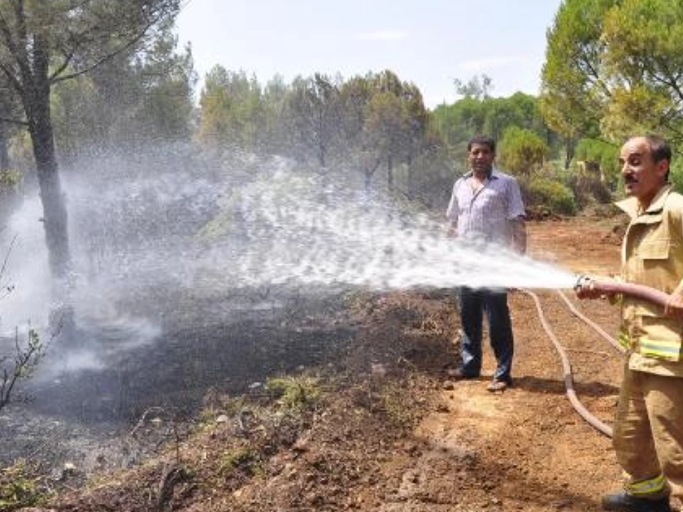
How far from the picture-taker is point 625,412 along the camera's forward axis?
3.30 metres

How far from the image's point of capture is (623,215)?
20047mm

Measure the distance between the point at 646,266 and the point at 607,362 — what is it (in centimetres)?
335

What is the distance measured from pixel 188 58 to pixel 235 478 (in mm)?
22848

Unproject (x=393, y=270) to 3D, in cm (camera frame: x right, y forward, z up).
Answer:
(65, 771, -18)

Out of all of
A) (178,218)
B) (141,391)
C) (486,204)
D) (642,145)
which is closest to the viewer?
(642,145)

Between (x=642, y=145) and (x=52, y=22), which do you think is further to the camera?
(x=52, y=22)

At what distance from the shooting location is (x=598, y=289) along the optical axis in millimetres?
3216

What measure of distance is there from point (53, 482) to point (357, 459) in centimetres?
226

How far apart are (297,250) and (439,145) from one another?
16312 millimetres

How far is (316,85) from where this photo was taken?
2683cm

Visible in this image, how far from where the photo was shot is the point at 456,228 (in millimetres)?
5702

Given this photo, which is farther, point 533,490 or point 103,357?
point 103,357

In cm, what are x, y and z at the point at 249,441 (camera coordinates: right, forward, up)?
(-62, 426, -125)

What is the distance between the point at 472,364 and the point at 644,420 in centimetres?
253

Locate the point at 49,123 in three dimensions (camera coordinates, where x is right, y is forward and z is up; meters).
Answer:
(-4.23, 9.50, 1.91)

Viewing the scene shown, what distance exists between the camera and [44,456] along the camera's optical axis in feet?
16.8

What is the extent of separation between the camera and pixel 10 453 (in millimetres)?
5222

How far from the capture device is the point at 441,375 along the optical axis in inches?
230

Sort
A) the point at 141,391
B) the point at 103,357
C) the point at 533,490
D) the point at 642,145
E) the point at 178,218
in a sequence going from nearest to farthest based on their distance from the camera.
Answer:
the point at 642,145
the point at 533,490
the point at 141,391
the point at 103,357
the point at 178,218

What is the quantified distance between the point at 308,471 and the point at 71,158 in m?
18.4

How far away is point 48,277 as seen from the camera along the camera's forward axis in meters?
12.5

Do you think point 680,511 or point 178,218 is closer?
point 680,511
